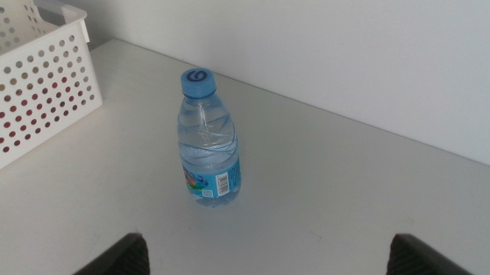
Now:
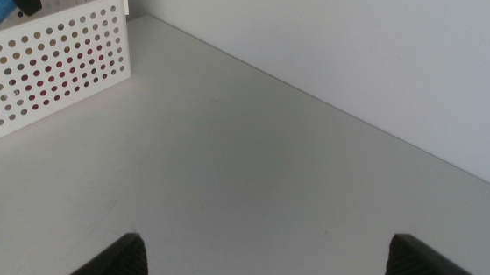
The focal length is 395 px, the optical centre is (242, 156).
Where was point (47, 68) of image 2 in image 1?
[12, 108]
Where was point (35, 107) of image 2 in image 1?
[6, 149]
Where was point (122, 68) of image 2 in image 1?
[92, 97]
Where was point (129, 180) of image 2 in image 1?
[111, 212]
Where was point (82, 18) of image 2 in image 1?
[41, 52]
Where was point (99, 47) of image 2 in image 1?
[64, 79]
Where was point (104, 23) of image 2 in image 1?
[65, 54]
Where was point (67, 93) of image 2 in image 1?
[37, 130]
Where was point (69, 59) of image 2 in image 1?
[34, 96]
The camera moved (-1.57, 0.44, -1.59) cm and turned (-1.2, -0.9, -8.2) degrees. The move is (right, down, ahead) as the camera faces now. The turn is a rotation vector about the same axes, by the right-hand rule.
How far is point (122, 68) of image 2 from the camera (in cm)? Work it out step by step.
Same point in image 1: (92, 97)
Lens distortion: small
Without the rotation = (92, 97) rotated by (1.2, 0.9, 8.2) degrees = (109, 69)
Shift in x = 109 - 122 = -13 px
Pixels from centre = 109 - 242 = -133 px
Depth = (focal length * move right - pixels from centre * move ahead) / shift = (395 * (-1.57) - (-133) * (-1.59)) / (-13) = (-620.15 - 211.47) / (-13) = -831.62 / (-13) = 64.0 cm
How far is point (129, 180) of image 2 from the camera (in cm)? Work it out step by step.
Same point in image 1: (111, 212)
Lens distortion: small
Without the rotation = (111, 212) rotated by (1.2, 0.9, 8.2) degrees = (112, 185)
Shift in x = 112 - 129 = -17 px
Pixels from centre = 112 - 242 = -130 px
Depth = (focal length * move right - pixels from centre * move ahead) / shift = (395 * (-1.57) - (-130) * (-1.59)) / (-17) = (-620.15 - 206.7) / (-17) = -826.85 / (-17) = 48.6 cm
